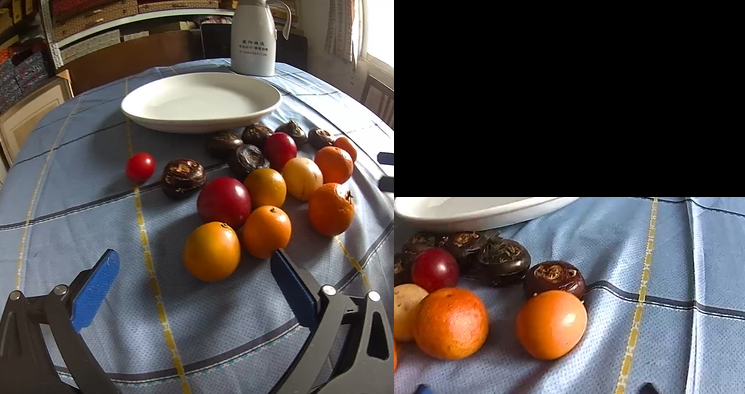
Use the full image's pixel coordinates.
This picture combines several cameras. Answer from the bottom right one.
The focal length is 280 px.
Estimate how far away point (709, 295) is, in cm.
17.1
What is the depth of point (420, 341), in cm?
14.8
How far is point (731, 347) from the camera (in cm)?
14.0
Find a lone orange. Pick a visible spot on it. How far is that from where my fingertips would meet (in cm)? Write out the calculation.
Where the fingertips would meet: pixel (539, 388), depth ≈ 12.9 cm
Lone orange: pixel (551, 325), depth ≈ 14.2 cm
Ahead = object depth - fingertip depth = 14.2 - 12.9 = 1.3 cm
Right of the fingertips ≈ 0.6 cm
Down from the fingertips ≈ -3.0 cm
Total distance = sqrt(ahead^2 + right^2 + down^2) = sqrt(1.3^2 + 0.6^2 + (-3.0)^2) = 3.3 cm
